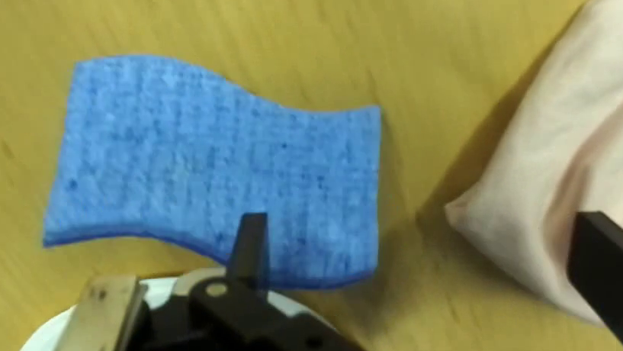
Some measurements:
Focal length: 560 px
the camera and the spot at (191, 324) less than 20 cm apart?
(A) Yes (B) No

A

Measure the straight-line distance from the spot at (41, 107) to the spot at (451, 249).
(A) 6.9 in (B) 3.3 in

A

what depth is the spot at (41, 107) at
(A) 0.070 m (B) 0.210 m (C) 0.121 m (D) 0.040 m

B

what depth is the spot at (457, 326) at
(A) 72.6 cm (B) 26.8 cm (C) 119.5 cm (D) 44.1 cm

B

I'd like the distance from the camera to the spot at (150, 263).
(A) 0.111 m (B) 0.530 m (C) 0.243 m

C

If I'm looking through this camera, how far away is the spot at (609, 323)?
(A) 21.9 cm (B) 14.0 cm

B

